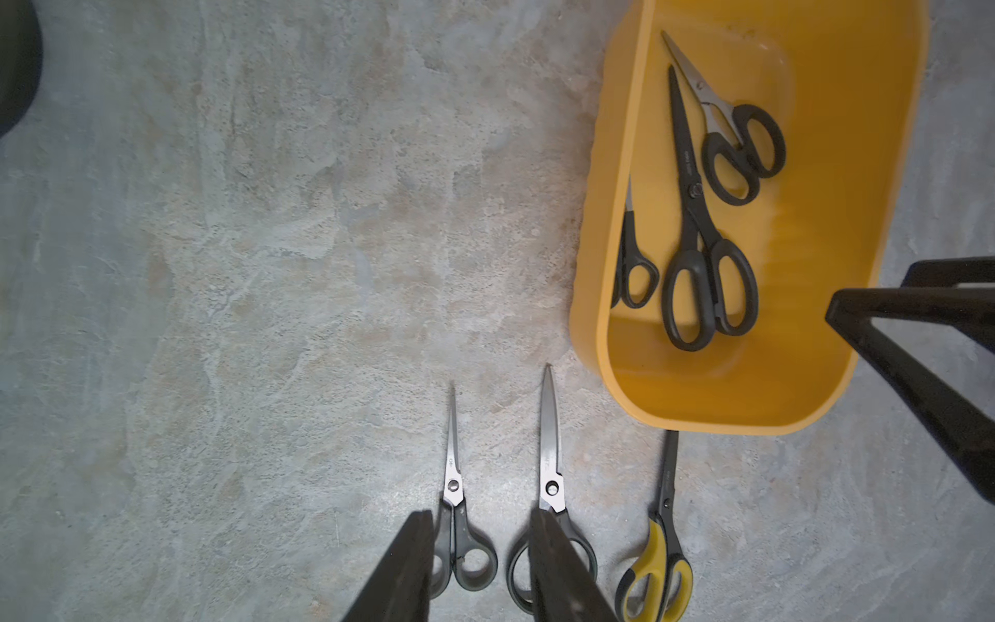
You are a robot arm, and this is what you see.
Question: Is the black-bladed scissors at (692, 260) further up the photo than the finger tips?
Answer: yes

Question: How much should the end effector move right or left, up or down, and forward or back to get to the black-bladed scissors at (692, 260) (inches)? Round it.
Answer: right: 5, up: 1, forward: 6

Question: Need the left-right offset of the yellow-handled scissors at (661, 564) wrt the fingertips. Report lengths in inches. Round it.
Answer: right: 5

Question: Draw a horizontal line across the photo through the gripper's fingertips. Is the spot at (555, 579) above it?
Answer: no

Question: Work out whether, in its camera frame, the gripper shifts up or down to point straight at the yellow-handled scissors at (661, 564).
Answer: down

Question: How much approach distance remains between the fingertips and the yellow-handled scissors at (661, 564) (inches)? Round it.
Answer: 4

